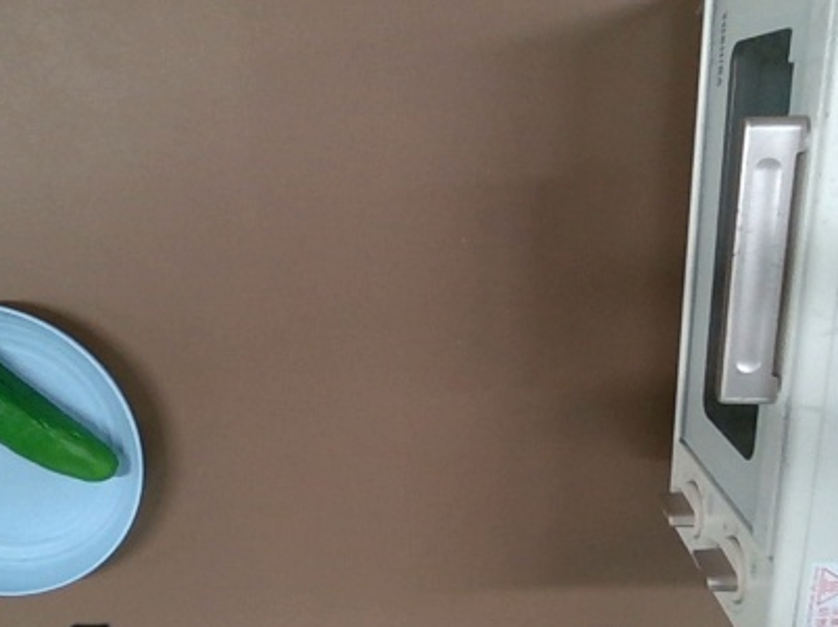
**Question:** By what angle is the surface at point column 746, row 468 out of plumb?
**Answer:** 4°

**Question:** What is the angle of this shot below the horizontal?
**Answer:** 77°

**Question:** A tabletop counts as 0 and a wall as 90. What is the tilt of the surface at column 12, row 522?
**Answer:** 3°

